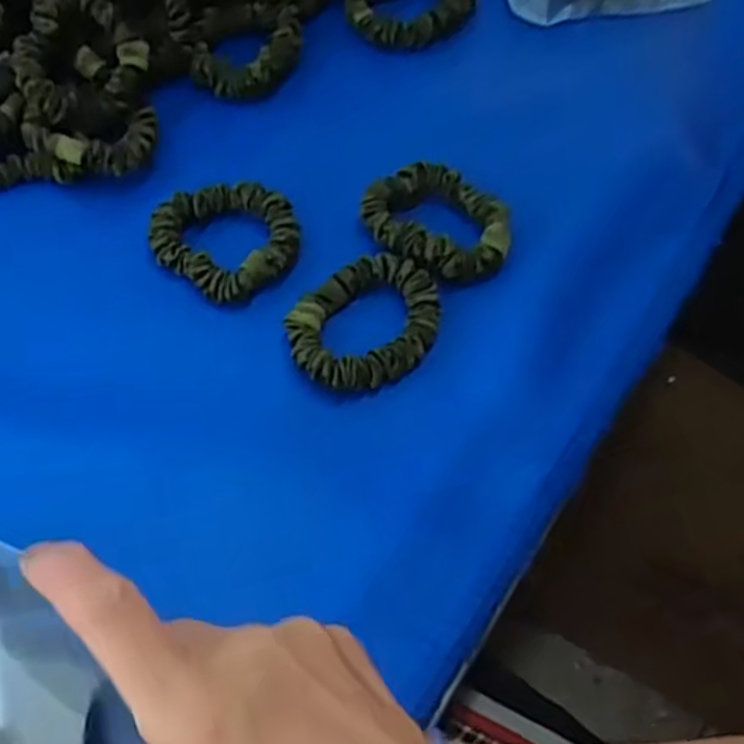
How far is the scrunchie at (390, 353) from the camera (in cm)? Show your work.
Opposite edges: (284, 322), (439, 322)
Real size ≈ 7.0 cm
Size in the image = 439 − 284 = 155 px
Focal length ≈ 810 px
Depth = focal length × real size ÷ size in the image = 810 × 7.0 ÷ 155 = 36.6 cm
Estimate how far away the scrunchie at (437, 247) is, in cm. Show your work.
Opposite edges: (370, 184), (505, 260)
Real size ≈ 7.4 cm
Size in the image = √((505 − 370)² + (260 − 184)²) = 155 px
Depth = focal length × real size ÷ size in the image = 810 × 7.4 ÷ 155 = 38.7 cm
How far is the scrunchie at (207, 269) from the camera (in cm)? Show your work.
Opposite edges: (148, 242), (300, 242)
Real size ≈ 7.2 cm
Size in the image = 300 − 148 = 152 px
Depth = focal length × real size ÷ size in the image = 810 × 7.2 ÷ 152 = 38.4 cm
